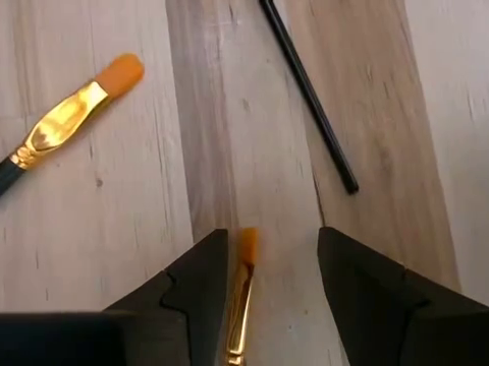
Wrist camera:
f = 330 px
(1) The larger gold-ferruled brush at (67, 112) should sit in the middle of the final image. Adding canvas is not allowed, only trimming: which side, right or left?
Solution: right
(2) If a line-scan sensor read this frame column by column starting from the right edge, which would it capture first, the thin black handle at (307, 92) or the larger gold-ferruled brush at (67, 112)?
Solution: the thin black handle
